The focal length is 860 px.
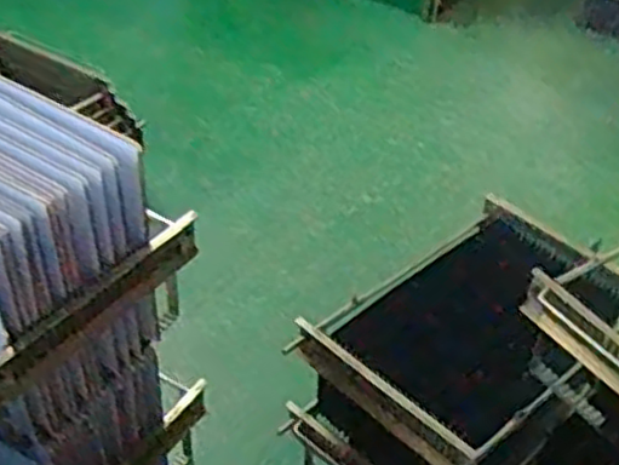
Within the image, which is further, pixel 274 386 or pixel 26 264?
pixel 274 386

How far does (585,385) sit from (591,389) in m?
0.012

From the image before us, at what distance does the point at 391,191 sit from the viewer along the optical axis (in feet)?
8.650

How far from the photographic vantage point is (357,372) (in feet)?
5.020

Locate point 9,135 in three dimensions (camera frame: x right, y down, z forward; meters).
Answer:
(-0.444, -0.142, 1.313)

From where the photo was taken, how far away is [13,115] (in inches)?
51.47

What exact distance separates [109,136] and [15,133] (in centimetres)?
14.1

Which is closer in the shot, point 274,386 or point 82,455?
point 82,455

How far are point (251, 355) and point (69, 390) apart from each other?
2.371 feet

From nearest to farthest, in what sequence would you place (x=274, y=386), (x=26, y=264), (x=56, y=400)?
(x=26, y=264)
(x=56, y=400)
(x=274, y=386)

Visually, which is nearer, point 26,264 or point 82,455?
point 26,264

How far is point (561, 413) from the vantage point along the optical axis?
1.483 m

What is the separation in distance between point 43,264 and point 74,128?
0.240 m

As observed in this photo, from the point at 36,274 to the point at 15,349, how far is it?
11.2 centimetres

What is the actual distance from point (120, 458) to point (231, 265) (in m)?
0.818

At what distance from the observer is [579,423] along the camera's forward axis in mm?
1473

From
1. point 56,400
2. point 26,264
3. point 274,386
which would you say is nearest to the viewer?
point 26,264

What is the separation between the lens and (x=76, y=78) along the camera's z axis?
2.358m

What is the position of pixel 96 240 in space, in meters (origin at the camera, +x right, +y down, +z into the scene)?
(-0.311, 0.013, 1.281)

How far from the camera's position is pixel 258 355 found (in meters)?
2.035

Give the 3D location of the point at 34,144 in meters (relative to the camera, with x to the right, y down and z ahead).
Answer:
(-0.408, -0.128, 1.316)

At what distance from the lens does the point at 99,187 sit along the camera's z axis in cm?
124.9

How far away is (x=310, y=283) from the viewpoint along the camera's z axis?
84.68 inches
